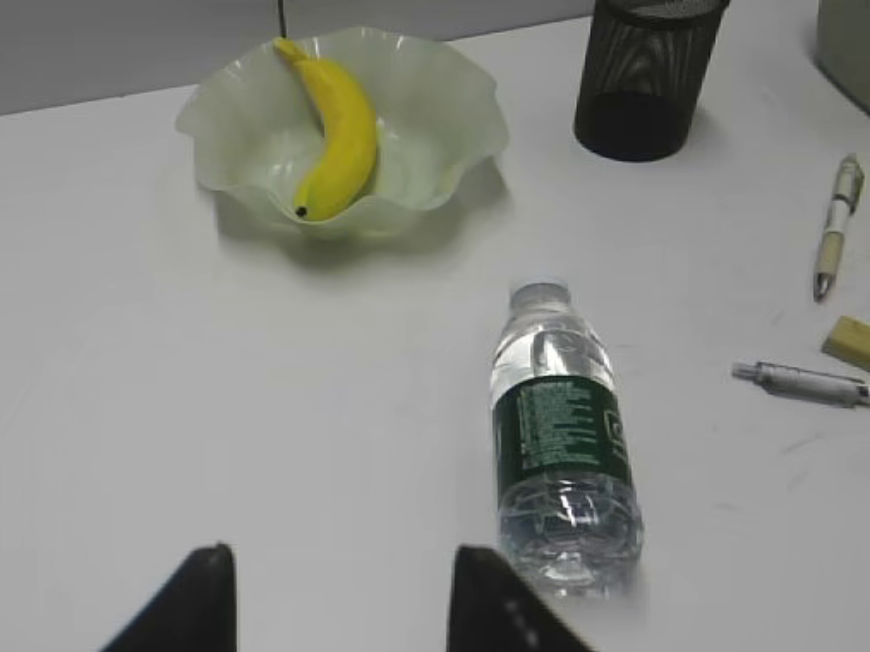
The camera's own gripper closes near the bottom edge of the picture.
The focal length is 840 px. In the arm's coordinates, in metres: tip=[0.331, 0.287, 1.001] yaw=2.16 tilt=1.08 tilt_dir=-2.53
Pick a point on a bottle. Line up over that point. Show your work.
Bottle: at (567, 501)
Where the gripper would land: below the picture
Gap right in the picture ≈ 0.092 m
Gap up in the picture ≈ 0.141 m
Picture right, in the arm's axes = (cos(yaw), sin(yaw)) = (cos(2.16), sin(2.16)) = (-0.556, 0.831)
Picture up, in the arm's axes = (-sin(yaw), cos(yaw)) = (-0.831, -0.556)
Move = gap right · picture right + gap up · picture up = 0.092 · (-0.556, 0.831) + 0.141 · (-0.831, -0.556) = (-0.168, -0.002) m
Goal = tip + move = (0.331, 0.287) + (-0.168, -0.002) = (0.163, 0.285) m
Length of the move = √((-0.168)² + (-0.002)²) = 0.168 m
Already lined up (within 0.02 m)? 0.168 ≥ 0.02, so no
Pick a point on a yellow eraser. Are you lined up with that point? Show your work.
Yellow eraser: at (848, 342)
Where the gripper would land: below the picture
Gap right in the picture ≈ 0.264 m
Gap up in the picture ≈ 0.259 m
Picture right, in the arm's axes = (cos(yaw), sin(yaw)) = (cos(2.16), sin(2.16)) = (-0.556, 0.831)
Picture up, in the arm's axes = (-sin(yaw), cos(yaw)) = (-0.831, -0.556)
Move = gap right · picture right + gap up · picture up = 0.264 · (-0.556, 0.831) + 0.259 · (-0.831, -0.556) = (-0.362, 0.075) m
Goal = tip + move = (0.331, 0.287) + (-0.362, 0.075) = (-0.031, 0.362) m
Length of the move = √((-0.362)² + 0.075²) = 0.370 m
Lined up (within 0.02 m)? 0.370 ≥ 0.02, so no
